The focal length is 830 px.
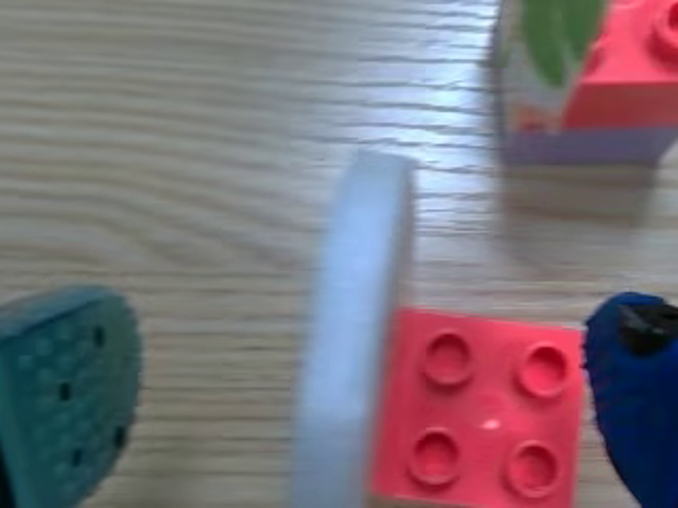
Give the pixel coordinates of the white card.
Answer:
[346,392]

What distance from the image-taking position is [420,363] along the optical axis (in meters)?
0.142

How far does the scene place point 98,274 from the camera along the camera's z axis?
0.171 meters

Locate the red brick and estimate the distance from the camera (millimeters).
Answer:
(477, 413), 140 millimeters

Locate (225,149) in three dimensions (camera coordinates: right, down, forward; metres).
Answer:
(-0.023, -0.021, 0.175)

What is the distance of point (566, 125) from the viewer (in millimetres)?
149

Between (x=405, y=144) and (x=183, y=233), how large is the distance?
49 millimetres

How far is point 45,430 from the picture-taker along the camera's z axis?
0.382ft

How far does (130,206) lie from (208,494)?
0.060 metres

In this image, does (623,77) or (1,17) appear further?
(1,17)

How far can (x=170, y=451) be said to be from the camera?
162mm

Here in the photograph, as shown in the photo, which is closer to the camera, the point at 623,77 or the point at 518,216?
the point at 623,77

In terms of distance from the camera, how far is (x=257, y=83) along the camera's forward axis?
178 mm

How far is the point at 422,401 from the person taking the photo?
0.141 meters

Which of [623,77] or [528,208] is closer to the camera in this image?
[623,77]

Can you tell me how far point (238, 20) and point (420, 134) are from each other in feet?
0.151

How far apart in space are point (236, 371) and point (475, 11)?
0.091 m

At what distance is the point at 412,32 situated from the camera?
178 millimetres

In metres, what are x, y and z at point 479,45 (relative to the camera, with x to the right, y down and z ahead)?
(0.030, -0.044, 0.177)
